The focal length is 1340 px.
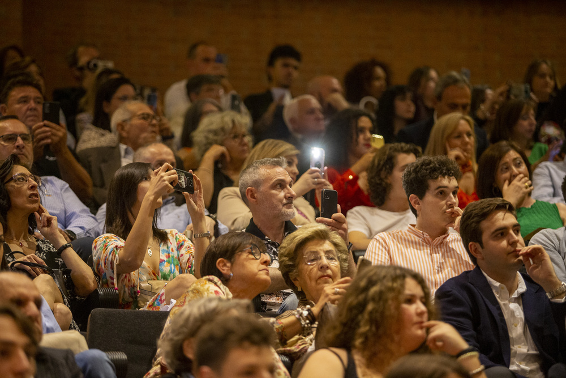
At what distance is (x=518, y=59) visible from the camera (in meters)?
14.2

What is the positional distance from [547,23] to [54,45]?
540 cm

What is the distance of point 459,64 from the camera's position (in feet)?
45.7

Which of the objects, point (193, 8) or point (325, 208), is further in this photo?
point (193, 8)

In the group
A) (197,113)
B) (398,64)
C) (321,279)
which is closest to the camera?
(321,279)

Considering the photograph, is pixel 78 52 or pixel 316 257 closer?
pixel 316 257

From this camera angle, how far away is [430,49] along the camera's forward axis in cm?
1381

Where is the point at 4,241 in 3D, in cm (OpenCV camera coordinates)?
(-118, 22, 569)

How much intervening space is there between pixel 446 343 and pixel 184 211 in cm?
392

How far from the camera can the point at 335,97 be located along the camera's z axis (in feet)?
36.3

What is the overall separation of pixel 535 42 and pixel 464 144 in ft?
20.0

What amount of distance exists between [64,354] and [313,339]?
4.24ft

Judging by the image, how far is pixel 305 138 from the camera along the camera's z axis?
401 inches

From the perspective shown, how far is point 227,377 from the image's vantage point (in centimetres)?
332

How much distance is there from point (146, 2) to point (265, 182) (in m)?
6.08

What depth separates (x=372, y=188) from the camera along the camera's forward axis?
7.57 metres

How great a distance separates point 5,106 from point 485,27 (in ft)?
23.1

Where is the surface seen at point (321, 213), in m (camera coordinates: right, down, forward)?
(0.18, 0.11, 6.17)

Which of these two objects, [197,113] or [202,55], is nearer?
[197,113]

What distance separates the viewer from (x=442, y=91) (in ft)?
33.0

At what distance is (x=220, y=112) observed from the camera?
924cm

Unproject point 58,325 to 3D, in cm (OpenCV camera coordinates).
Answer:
(-80, 49, 479)

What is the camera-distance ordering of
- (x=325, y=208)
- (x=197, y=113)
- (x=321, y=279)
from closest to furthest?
(x=321, y=279) < (x=325, y=208) < (x=197, y=113)
